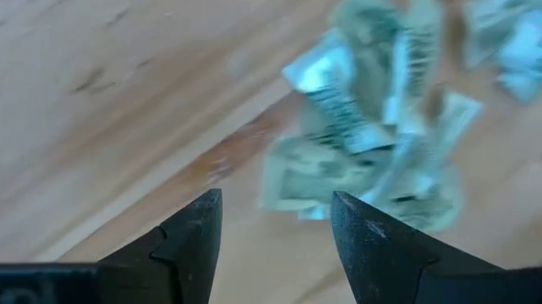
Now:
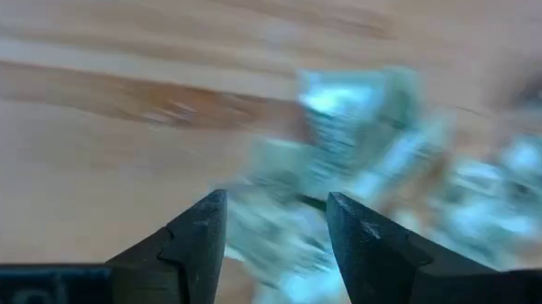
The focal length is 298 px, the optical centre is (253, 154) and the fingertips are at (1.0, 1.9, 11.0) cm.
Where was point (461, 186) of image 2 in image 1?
[484, 27]
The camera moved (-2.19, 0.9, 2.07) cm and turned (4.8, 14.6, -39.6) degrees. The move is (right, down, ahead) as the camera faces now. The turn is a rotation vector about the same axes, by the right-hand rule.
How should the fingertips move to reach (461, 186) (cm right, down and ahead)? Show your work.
Match in image 1: (484, 27)
Lens distortion: small
Corrected for the turn = (484, 27) rotated by (-4.8, -14.6, 39.6) degrees = (398, 194)
Parallax in x = 398 - 461 = -63 px
Pixels from centre = 398 - 253 = 145 px
Depth = (focal length × move right - pixels from centre × move ahead) / parallax = (298 × (-2.19) - 145 × 2.07) / (-63) = (-652.62 - 300.15) / (-63) = -952.77 / (-63) = 15.1 cm
Right of the camera ≈ 10.7 cm
Down from the camera ≈ 1.6 cm
Offset = (right, down, depth) - fingertips = (10.7, 1.6, 15.1) - (1.0, 1.9, 11.0) = (9.7, -0.3, 4.1) cm
Between the fingers? no
